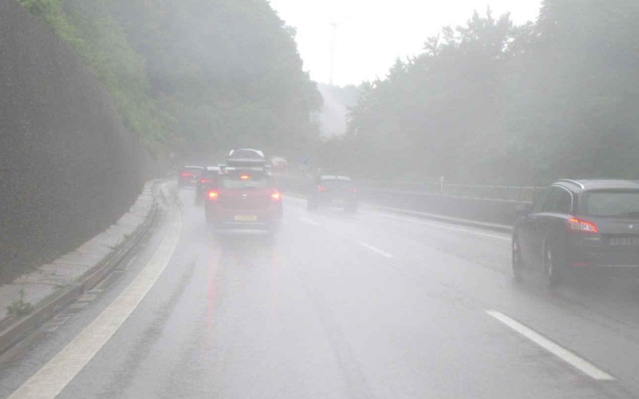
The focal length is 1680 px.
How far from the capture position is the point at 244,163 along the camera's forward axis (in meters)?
37.2

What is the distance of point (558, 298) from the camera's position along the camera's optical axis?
2047cm

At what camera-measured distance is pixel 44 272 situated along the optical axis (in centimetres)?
2141

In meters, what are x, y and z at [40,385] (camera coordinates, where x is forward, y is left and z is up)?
(11.77, 1.95, -1.30)

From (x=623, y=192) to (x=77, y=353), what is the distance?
28.8 ft

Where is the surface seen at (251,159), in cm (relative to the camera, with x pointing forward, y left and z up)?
(3644, 147, 86)

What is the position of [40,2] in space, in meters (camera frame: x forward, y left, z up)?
(33.24, 5.52, 3.87)

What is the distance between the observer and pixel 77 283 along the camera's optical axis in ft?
64.5

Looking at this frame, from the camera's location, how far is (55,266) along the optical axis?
74.0 ft

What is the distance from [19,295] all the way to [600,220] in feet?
23.2

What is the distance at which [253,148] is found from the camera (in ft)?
120

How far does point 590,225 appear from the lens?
67.2ft

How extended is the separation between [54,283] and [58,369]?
6.71m

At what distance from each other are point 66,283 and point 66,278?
1554 mm

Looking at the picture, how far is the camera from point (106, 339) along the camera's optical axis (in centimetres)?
1514

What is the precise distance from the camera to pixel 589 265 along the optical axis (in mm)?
20521
